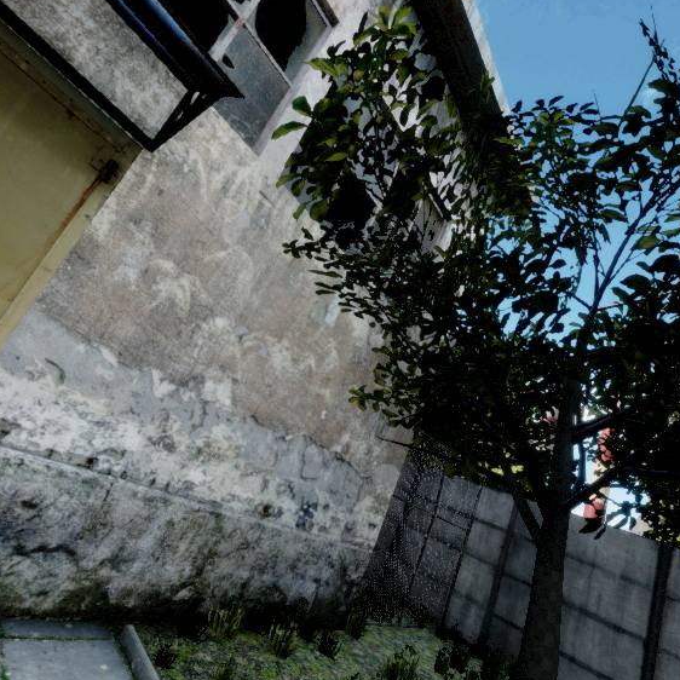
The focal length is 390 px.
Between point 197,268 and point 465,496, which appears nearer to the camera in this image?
point 197,268

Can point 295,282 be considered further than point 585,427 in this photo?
Yes

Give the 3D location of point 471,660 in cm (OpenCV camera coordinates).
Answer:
(279, 686, 814)

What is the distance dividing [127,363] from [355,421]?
12.2ft

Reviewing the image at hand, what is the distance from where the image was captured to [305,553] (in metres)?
5.81

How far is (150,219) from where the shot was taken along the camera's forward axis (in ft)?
13.1

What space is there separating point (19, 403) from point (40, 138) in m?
2.29

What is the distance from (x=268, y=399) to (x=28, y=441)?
2585 mm

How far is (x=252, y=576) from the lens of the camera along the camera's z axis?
201 inches

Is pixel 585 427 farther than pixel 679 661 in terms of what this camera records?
No

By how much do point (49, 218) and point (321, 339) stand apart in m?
3.51

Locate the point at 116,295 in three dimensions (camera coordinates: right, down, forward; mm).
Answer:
(-2227, -433, 3782)

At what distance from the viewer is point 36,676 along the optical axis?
9.15 feet

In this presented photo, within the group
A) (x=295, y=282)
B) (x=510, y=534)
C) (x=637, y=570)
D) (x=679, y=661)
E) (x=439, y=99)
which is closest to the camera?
(x=439, y=99)

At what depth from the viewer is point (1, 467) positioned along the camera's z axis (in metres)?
3.18

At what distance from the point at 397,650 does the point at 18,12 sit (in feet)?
31.8

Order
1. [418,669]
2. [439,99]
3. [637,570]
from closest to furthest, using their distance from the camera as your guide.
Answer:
[439,99] < [418,669] < [637,570]

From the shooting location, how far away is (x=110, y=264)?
12.2 ft

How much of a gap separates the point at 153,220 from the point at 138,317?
102 cm

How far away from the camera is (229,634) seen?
4512 millimetres

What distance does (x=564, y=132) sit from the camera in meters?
3.77

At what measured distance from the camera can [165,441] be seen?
419 cm

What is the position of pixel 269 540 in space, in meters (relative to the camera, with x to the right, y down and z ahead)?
(-1.00, 2.82, 5.29)
